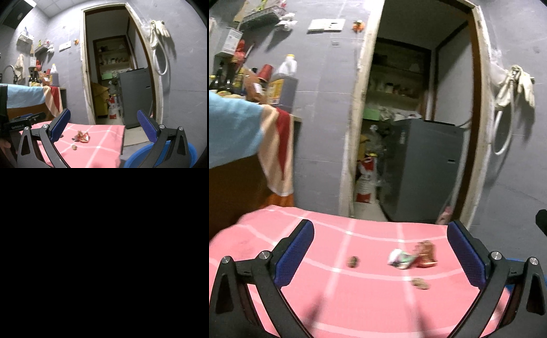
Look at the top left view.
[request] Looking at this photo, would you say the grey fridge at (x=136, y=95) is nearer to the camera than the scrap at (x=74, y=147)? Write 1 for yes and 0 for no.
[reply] 0
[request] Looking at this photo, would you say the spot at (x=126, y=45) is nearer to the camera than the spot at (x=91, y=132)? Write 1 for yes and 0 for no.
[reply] 0
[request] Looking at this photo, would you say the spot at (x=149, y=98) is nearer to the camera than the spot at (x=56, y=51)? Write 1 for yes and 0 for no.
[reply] 0
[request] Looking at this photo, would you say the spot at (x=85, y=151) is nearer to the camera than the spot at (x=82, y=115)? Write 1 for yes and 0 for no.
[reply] 1
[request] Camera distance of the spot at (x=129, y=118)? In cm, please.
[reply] 102.4 cm
